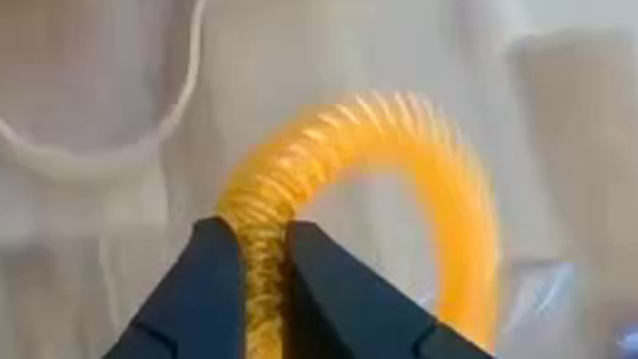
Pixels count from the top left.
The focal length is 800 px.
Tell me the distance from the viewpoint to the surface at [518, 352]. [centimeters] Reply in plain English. The surface at [518, 352] appears at a camera distance of 18.2 cm.
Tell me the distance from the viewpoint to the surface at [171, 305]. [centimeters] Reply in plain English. The surface at [171, 305] appears at a camera distance of 7.8 cm.
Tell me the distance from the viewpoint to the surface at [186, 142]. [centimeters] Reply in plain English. The surface at [186, 142] appears at a camera distance of 16.1 cm.
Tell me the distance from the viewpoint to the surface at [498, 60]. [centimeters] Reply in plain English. The surface at [498, 60] appears at a camera distance of 19.6 cm.
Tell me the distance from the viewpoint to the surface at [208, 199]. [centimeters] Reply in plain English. The surface at [208, 199] appears at a camera distance of 16.1 cm.
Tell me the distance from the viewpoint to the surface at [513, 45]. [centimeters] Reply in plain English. The surface at [513, 45] appears at a camera distance of 19.8 cm.
